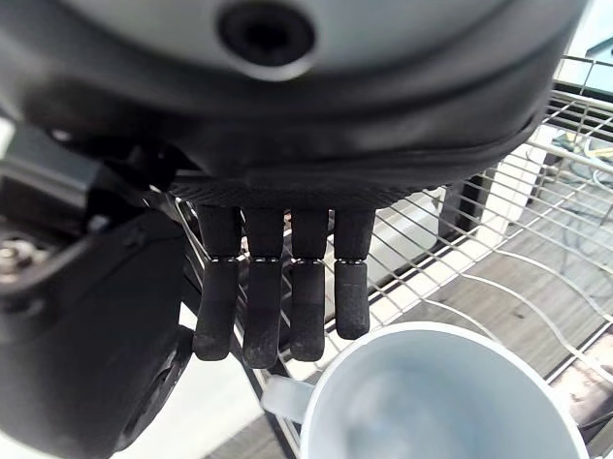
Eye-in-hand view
From the lens, pixel (580, 444) is about 8.1 centimetres away.
Comparing pixel (217, 199) with pixel (366, 107), the nearer to the camera is pixel (366, 107).
The distance between the lens and pixel (90, 80) is 4.5 centimetres.
The z-distance from the camera to pixel (181, 35) is 4.3 centimetres.
Seen from the camera, pixel (269, 218) lies at a depth of 13.1 centimetres.
